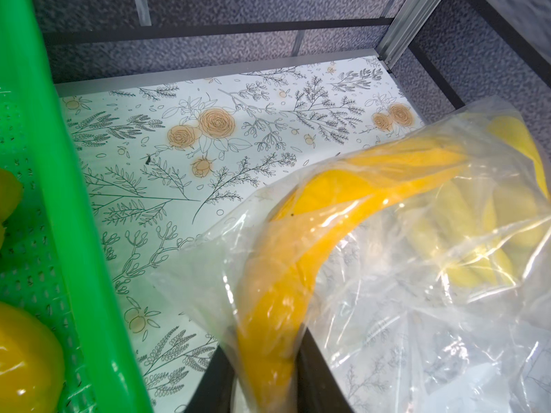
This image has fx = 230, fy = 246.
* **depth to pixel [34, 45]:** 4.6 inches
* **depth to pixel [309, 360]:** 3.0 inches
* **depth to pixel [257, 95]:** 11.1 inches
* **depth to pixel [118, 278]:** 6.8 inches
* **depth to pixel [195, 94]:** 10.1 inches
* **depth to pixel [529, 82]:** 12.2 inches
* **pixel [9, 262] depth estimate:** 6.0 inches
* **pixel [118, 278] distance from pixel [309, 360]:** 6.4 inches
